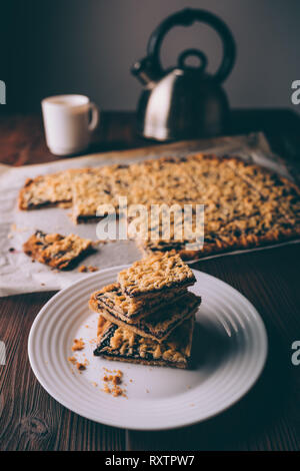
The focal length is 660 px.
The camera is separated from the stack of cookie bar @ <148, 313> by 60.5 centimeters.
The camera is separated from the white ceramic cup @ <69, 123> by 106.9 centimeters.
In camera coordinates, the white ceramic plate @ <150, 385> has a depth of 57.6 centimeters.
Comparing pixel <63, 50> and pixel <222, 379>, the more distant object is pixel <63, 50>.
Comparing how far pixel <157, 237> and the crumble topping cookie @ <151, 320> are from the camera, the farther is pixel <157, 237>.
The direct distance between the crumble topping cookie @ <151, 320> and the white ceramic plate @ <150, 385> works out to 6.0 centimeters.
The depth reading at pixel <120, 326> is 62.0 centimeters.
